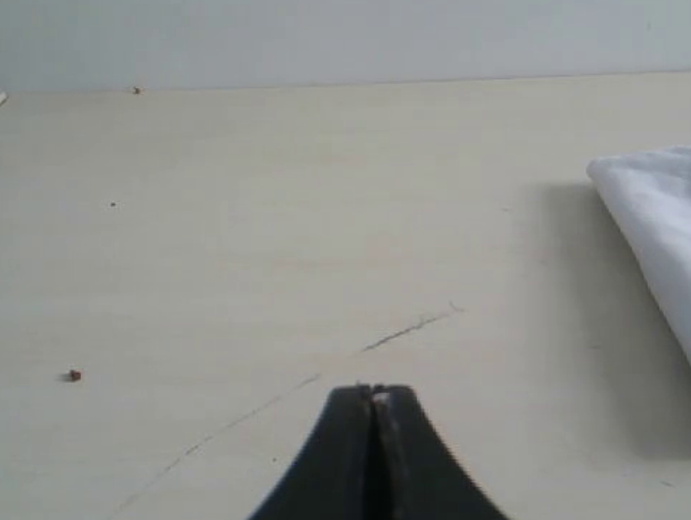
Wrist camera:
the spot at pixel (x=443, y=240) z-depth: 45 centimeters.
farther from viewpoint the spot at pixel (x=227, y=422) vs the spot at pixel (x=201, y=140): The spot at pixel (x=201, y=140).
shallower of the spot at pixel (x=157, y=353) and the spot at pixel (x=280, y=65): The spot at pixel (x=157, y=353).
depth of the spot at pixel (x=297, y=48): 64 centimeters.
